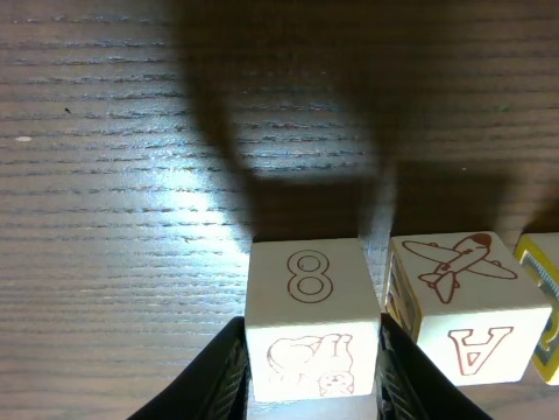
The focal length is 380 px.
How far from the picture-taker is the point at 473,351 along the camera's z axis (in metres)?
0.085

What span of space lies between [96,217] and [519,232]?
117 mm

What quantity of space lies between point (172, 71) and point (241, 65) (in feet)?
0.048

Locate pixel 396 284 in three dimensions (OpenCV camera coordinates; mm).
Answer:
(32, 20, 100)

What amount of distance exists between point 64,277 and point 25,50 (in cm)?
6.2

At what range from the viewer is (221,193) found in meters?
0.097

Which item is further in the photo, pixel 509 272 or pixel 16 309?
pixel 16 309

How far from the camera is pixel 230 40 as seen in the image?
0.257 feet

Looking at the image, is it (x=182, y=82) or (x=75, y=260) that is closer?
(x=182, y=82)

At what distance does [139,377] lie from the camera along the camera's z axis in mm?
138

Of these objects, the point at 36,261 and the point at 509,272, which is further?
the point at 36,261

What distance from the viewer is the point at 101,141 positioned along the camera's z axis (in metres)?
0.090

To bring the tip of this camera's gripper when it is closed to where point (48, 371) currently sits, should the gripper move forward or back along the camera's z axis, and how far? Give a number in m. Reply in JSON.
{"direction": "forward", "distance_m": 0.041}

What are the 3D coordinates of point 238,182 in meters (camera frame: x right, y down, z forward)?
(-0.010, -0.007, 0.096)

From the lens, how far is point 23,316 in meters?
0.121

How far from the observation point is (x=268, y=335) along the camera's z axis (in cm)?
8.1

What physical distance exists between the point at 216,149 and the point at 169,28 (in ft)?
0.089

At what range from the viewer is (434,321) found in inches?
3.17

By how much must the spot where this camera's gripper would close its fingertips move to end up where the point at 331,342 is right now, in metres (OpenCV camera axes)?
(0.005, -0.005, -0.012)

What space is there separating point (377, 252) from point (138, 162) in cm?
6.8

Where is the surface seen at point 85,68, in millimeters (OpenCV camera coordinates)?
(-40, -30, 81)

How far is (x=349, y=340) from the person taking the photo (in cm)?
8.3

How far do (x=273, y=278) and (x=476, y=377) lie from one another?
0.185ft

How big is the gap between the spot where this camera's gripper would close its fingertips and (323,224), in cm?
3.2

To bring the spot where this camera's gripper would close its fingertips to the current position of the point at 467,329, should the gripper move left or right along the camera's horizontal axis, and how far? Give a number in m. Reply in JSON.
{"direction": "right", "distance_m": 0.036}
